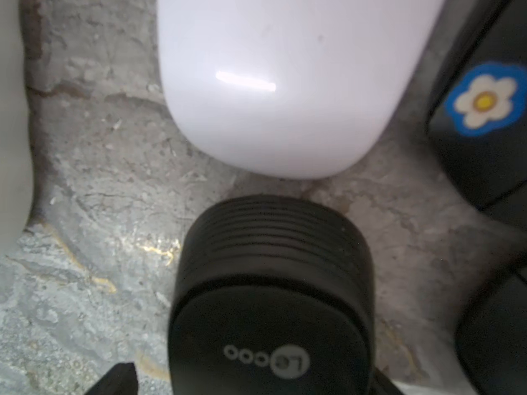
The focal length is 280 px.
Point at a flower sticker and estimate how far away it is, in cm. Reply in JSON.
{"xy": [485, 105], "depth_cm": 5.6}
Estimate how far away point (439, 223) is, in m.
0.08
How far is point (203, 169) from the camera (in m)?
0.09
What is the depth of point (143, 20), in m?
0.08
